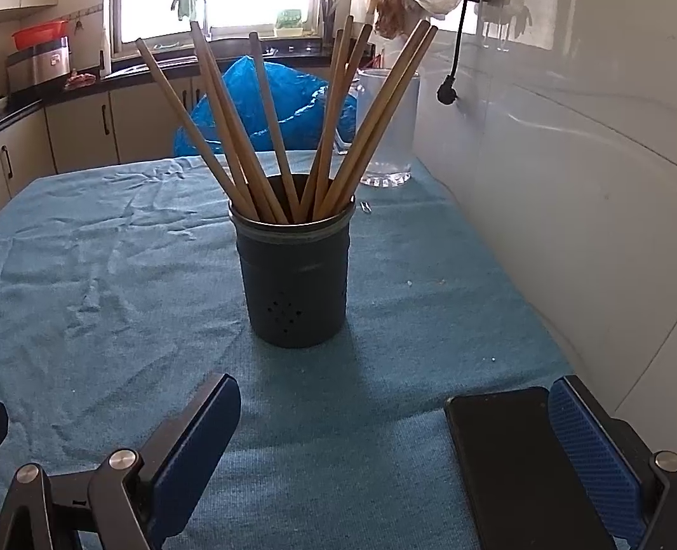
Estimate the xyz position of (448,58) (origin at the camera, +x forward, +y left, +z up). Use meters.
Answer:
(0.673, -0.207, 0.436)

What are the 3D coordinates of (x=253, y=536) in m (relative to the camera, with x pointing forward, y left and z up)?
(0.163, 0.048, -0.132)

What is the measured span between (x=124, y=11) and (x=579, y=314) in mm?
2378

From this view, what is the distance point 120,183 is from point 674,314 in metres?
0.70

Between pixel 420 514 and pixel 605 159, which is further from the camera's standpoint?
pixel 605 159

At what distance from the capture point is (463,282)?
338 mm

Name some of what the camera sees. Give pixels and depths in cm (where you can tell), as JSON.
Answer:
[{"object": "blue tablecloth", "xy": [84, 272], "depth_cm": 33.7}, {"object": "glass jug", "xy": [389, 133]}, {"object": "dark grey perforated utensil holder", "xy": [295, 272], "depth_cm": 23.4}, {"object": "blue plastic bag", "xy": [303, 96]}, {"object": "black phone", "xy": [529, 514], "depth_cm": 15.7}]

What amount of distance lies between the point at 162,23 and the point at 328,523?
2.27 metres

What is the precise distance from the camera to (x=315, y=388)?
246mm

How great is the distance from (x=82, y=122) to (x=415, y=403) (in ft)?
5.58

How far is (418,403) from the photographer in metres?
0.23

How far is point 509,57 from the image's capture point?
0.47 metres

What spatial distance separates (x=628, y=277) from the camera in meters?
0.30

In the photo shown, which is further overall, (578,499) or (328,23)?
(328,23)

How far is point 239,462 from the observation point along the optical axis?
0.654 feet

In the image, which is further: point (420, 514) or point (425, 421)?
point (425, 421)

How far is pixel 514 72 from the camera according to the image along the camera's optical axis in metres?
0.46

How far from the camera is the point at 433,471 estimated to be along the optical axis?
194 mm
